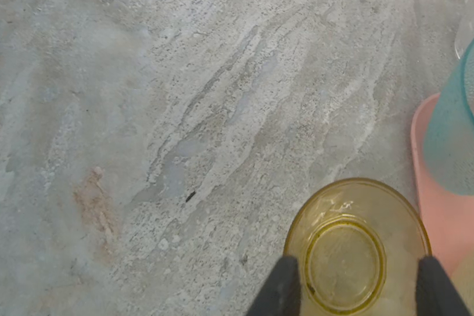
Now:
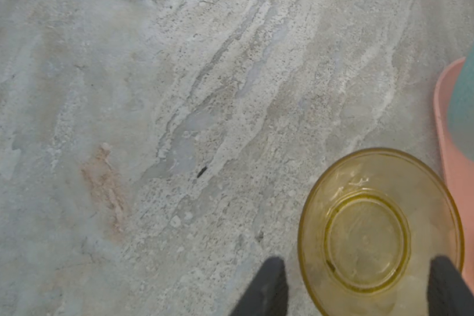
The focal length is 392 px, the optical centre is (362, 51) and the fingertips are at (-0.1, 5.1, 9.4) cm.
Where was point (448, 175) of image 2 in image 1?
[422, 203]
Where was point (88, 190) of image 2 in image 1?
[79, 213]
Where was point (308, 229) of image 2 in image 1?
[291, 252]
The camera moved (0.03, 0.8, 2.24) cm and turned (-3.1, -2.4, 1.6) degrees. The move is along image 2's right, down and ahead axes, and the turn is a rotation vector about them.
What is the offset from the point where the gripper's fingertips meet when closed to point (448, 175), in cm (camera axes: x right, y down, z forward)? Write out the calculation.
In image 1: (422, 203)
Lens distortion: small
Corrected for the turn = (422, 203) rotated by (3.1, 2.4, -1.6) degrees = (442, 178)
Parallax in x = 442 - 448 = -6 px, too small to triangulate
Depth ≈ 25.4 cm
Right of the camera ≈ 5.6 cm
Down from the camera ≈ 7.5 cm
Offset = (right, down, depth) - fingertips = (5.6, 7.5, 25.4) - (-0.1, 5.1, 9.4) = (5.7, 2.4, 16.0) cm
Between the fingers? no
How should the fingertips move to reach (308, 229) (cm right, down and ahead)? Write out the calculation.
In image 1: (291, 252)
Lens distortion: small
Corrected for the turn = (291, 252) rotated by (3.1, 2.4, -1.6) degrees = (315, 226)
Parallax in x = 315 - 308 = 7 px, too small to triangulate
Depth ≈ 17.1 cm
Right of the camera ≈ -2.3 cm
Down from the camera ≈ 7.2 cm
Offset = (right, down, depth) - fingertips = (-2.3, 7.2, 17.1) - (-0.1, 5.1, 9.4) = (-2.2, 2.1, 7.7) cm
Between the fingers? no
